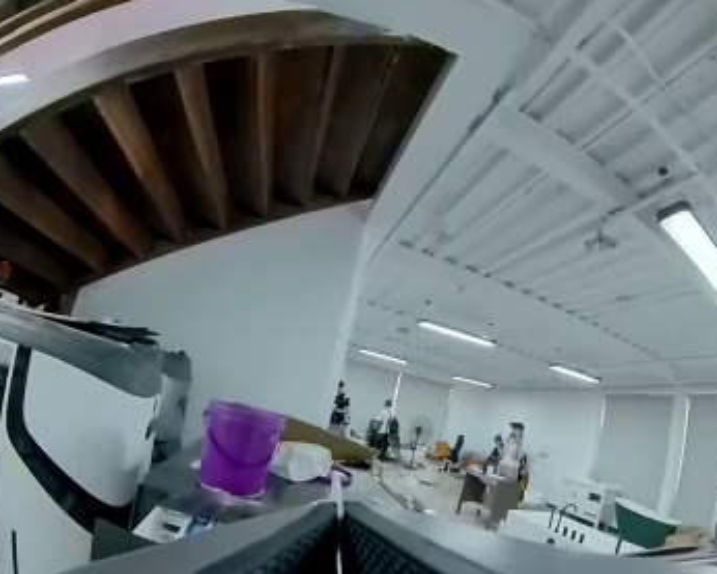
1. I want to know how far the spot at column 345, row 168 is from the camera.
around 192.9 cm
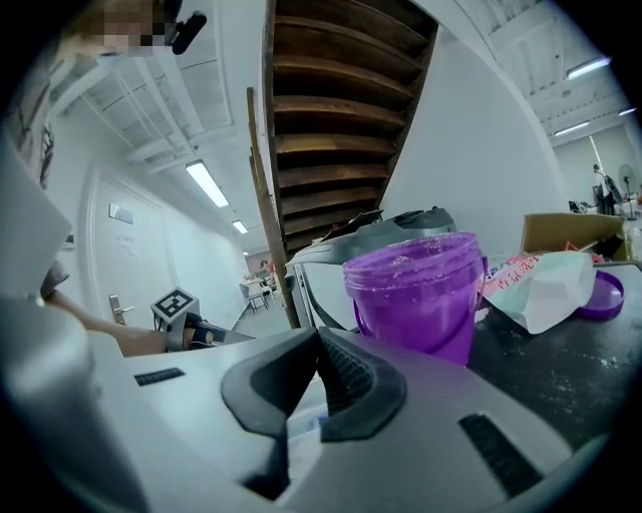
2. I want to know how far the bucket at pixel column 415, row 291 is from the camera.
around 10.8 cm
